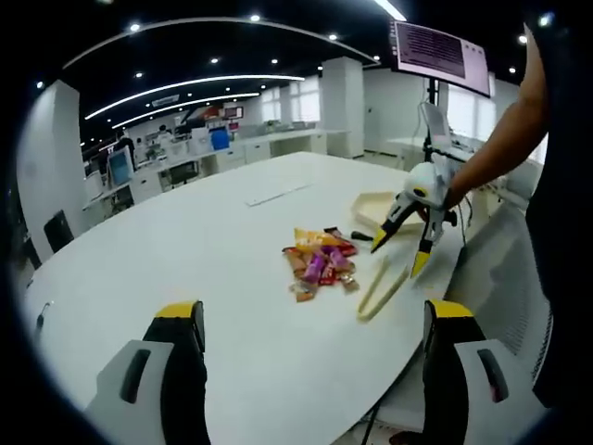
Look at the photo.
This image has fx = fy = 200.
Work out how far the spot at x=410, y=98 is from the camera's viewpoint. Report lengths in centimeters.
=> ~353.7 cm
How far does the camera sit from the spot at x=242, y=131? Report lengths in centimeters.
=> ~358.3 cm
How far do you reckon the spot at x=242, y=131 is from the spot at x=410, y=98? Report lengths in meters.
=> ~3.909 m
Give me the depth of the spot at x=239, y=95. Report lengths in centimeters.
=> ~555.3 cm
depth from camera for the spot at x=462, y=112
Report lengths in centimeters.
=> ~278.0 cm
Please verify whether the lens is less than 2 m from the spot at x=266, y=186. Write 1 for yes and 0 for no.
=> 1
